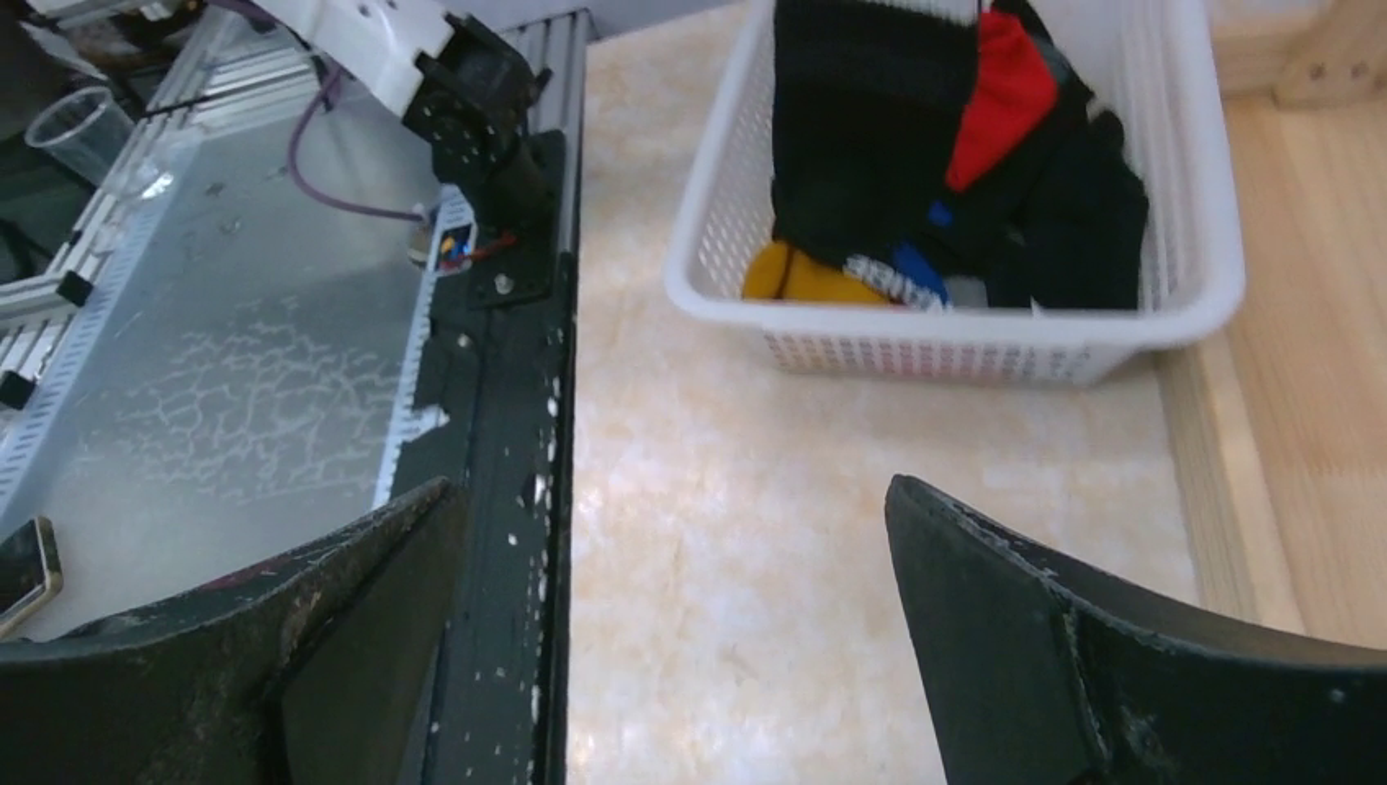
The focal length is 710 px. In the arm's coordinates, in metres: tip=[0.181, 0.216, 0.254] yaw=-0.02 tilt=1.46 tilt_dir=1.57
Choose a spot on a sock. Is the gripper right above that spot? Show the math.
Sock: pixel (864, 197)
Going straight down, the gripper lands at: (788, 706)
Offset right in the picture ≈ 0.073 m
Offset up in the picture ≈ 0.262 m
Picture right, in the arm's axes = (cos(yaw), sin(yaw)) = (cos(-0.02), sin(-0.02)) = (1.000, -0.020)
Picture up, in the arm's axes = (-sin(yaw), cos(yaw)) = (0.020, 1.000)
Move = offset right × picture right + offset up × picture up = 0.073 × (1.000, -0.020) + 0.262 × (0.020, 1.000) = (0.078, 0.261) m
New position = tip + move = (0.181, 0.216) + (0.078, 0.261) = (0.259, 0.477) m
Length of the move = √(0.078² + 0.261²) = 0.272 m
Lined up (within 0.02 m)? 0.272 ≥ 0.02, so no
